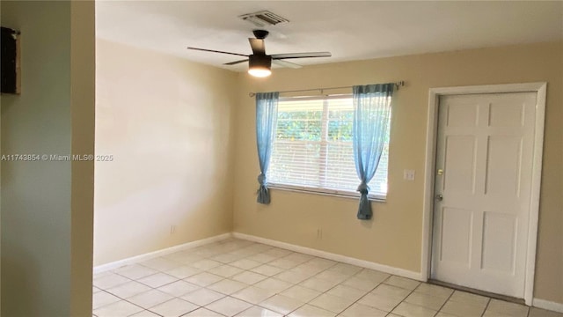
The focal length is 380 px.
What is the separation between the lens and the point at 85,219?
1900mm

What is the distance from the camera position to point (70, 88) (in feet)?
6.00

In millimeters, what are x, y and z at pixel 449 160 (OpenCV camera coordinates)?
(1836, 24, 4117)

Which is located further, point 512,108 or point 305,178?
point 305,178

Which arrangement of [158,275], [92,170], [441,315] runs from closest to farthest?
[92,170]
[441,315]
[158,275]

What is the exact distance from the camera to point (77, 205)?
1864mm

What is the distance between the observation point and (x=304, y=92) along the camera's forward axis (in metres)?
5.05

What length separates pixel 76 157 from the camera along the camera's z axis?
185 cm

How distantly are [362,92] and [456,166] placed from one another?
53.1 inches

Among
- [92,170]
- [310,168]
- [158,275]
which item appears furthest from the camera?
[310,168]

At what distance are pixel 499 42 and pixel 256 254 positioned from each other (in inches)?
145

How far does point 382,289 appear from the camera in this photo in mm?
3943

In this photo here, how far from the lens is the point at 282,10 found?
9.47 feet

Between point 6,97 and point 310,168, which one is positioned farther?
point 310,168

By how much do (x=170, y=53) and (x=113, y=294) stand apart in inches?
109

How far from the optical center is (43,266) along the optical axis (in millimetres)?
1961

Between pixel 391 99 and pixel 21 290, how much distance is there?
3.82 m

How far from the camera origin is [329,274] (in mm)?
4348

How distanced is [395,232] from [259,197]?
2.00 m

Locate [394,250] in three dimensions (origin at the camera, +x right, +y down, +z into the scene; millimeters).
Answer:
(1323, 1076, 4422)

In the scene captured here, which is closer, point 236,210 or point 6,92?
point 6,92

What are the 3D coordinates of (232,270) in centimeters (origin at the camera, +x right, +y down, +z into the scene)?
(-56, 129, 435)

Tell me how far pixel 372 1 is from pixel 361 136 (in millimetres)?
2086
